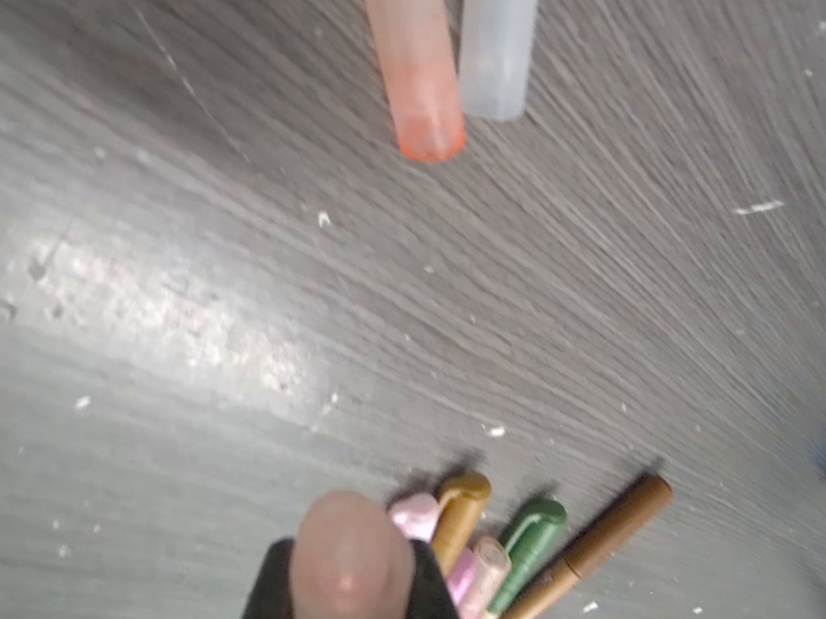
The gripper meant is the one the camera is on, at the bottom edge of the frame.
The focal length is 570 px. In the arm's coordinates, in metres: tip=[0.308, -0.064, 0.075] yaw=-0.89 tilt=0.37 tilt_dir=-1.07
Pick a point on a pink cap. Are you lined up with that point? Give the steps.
Pink cap: at (341, 612)
Going straight down, the gripper lands at: (338, 577)
Offset right in the image ≈ -0.005 m
Offset up in the image ≈ 0.017 m (measured in the arm's xy plane; from this camera angle, the point appears below the landing spot)
Image right, in the arm's axes = (cos(yaw), sin(yaw)) = (cos(-0.89), sin(-0.89)) = (0.629, -0.777)
Image up, in the arm's axes = (-sin(yaw), cos(yaw)) = (0.777, 0.629)
Move = offset right × image right + offset up × image up = -0.005 × (0.629, -0.777) + 0.017 × (0.777, 0.629) = (0.010, 0.015) m
New position = tip + move = (0.308, -0.064) + (0.010, 0.015) = (0.318, -0.049) m
Distance to move = √(0.010² + 0.015²) = 0.018 m
Lined up (within 0.02 m)? 0.018 < 0.02, so yes
